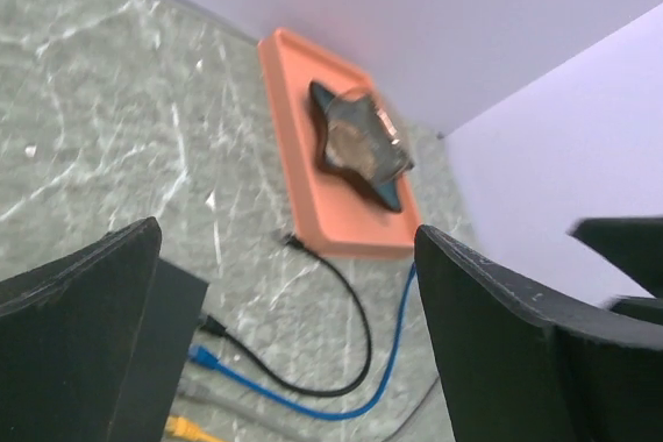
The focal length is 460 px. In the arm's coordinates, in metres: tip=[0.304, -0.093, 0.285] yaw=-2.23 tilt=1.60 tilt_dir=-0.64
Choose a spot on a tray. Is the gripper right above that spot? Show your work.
Tray: at (336, 222)
Spot straight below the gripper: (35, 403)
Error right in the picture ≈ 0.269 m
Error up in the picture ≈ 0.265 m
Picture right, in the arm's axes = (cos(yaw), sin(yaw)) = (cos(-2.23), sin(-2.23)) = (-0.612, -0.790)
Picture up, in the arm's axes = (-sin(yaw), cos(yaw)) = (0.790, -0.612)
Move = error right × picture right + error up × picture up = 0.269 × (-0.612, -0.790) + 0.265 × (0.790, -0.612) = (0.045, -0.375) m
New position = tip + move = (0.304, -0.093) + (0.045, -0.375) = (0.349, -0.468) m
Distance to move = √(0.045² + (-0.375)²) = 0.378 m
Lined up (within 0.02 m)? 0.378 ≥ 0.02, so no
